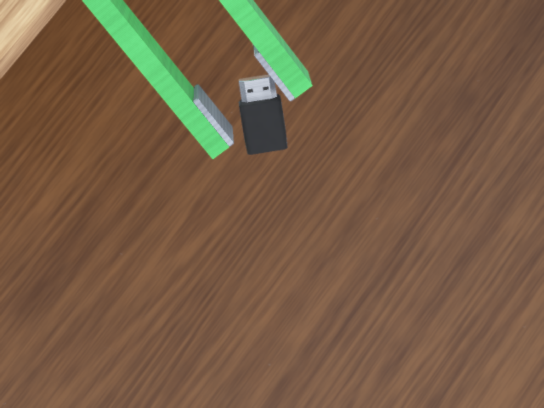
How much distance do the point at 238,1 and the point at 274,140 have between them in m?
0.059

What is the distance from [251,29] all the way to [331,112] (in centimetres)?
103.0

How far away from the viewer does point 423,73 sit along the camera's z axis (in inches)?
59.42

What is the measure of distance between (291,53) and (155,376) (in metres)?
0.980

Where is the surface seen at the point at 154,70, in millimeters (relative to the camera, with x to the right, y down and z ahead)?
(-45, -51, 470)

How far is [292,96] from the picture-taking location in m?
0.477

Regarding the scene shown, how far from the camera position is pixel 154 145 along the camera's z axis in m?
1.470

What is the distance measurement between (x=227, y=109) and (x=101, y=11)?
102.4cm

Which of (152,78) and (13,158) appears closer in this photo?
(152,78)

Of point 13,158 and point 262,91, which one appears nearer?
point 262,91

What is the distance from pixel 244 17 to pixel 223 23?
1053mm

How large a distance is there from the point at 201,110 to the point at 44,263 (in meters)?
0.992

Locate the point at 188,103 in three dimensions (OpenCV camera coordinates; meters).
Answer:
(-0.032, -0.039, 0.475)

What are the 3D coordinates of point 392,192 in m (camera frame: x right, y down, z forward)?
(0.144, -0.014, 1.477)

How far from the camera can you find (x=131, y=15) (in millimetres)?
477

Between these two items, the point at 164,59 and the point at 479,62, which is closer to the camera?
the point at 164,59

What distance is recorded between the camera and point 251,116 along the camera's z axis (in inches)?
19.08

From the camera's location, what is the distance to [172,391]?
4.639 feet

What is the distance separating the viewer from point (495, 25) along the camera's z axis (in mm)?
1528

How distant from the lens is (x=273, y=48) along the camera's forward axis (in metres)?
0.470

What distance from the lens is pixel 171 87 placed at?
0.473 meters
